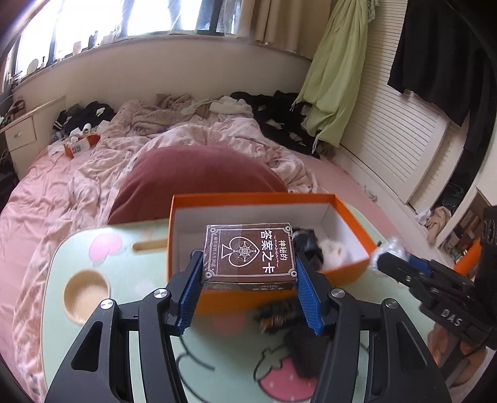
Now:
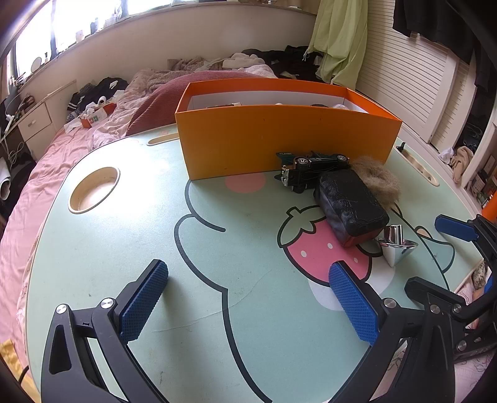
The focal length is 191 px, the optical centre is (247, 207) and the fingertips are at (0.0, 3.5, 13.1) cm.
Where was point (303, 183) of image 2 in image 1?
[277, 329]
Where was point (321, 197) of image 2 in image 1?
[289, 345]
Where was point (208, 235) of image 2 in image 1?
[202, 373]
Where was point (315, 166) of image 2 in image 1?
[288, 321]
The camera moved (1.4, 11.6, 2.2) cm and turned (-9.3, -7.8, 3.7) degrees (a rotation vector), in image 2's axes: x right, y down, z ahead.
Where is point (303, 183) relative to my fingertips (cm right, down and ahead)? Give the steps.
Same point in image 1: (277, 329)
Lens distortion: too large to triangulate
Depth ≈ 15.7 cm
Right of the camera ≈ 4.8 cm
Down from the camera ≈ -2.0 cm
From the fingertips = (right, down, depth) - fingertips = (4.8, -2.0, 15.7) - (0.0, 3.5, 13.1) = (4.8, -5.5, 2.6) cm
Would closing now pinch that exact spot? no
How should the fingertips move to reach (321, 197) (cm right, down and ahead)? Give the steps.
Same point in image 1: (289, 345)
Lens distortion: too large to triangulate
Depth ≈ 13.9 cm
Right of the camera ≈ 5.6 cm
Down from the camera ≈ -0.8 cm
From the fingertips = (right, down, depth) - fingertips = (5.6, -0.8, 13.9) - (0.0, 3.5, 13.1) = (5.6, -4.3, 0.8) cm
Would closing now pinch that exact spot? no
